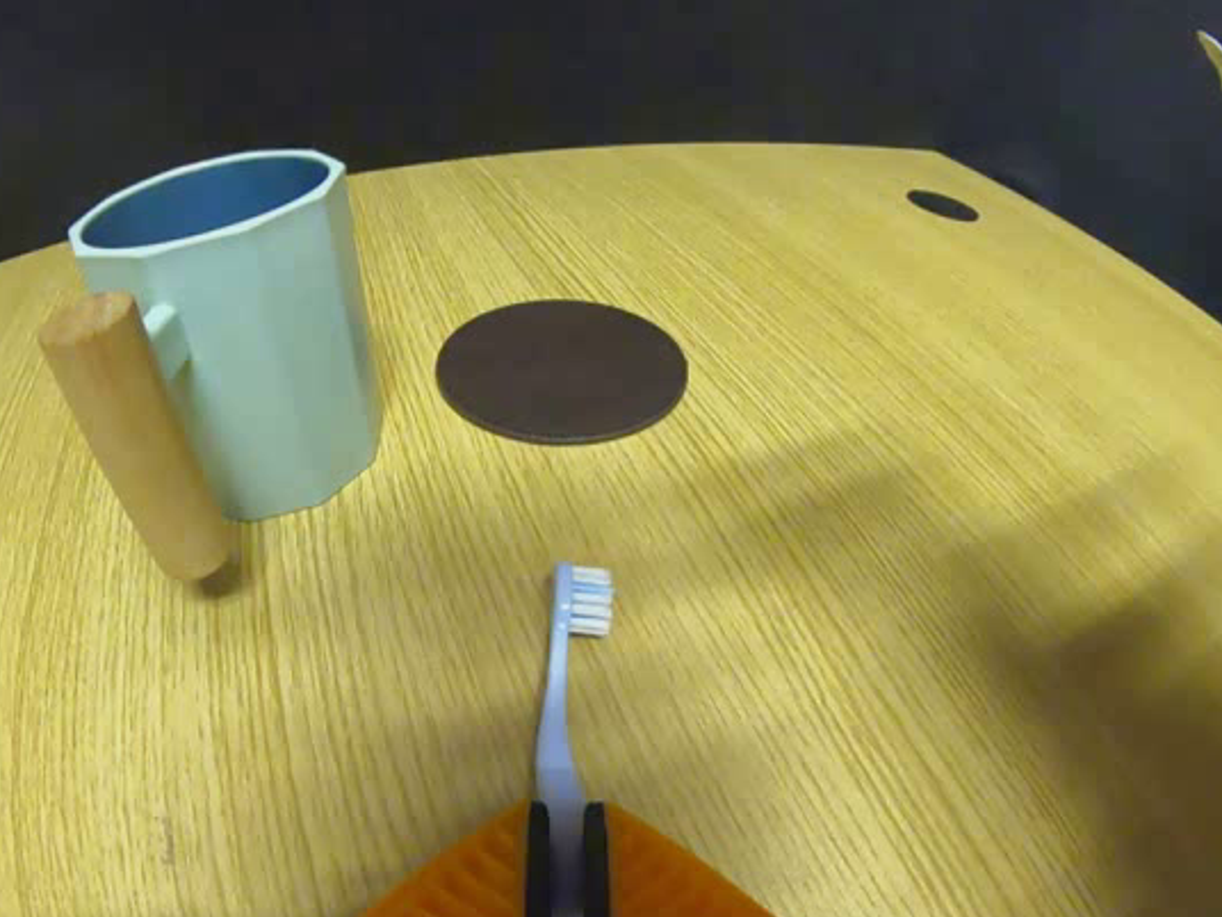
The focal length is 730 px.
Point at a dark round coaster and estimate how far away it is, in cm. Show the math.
Position in the image: (564, 372)
Edges: (436, 372), (687, 372)
Size in pixels = 687 - 436 = 251 px
Actual size ~ 7.4 cm
Distance = focal length * actual size / size in pixels = 730 * 7.4 / 251 = 21.5 cm
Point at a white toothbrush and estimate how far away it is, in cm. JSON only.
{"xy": [564, 669], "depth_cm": 14.1}
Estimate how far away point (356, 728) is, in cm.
13.4
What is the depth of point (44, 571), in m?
0.157
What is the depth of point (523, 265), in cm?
25.8
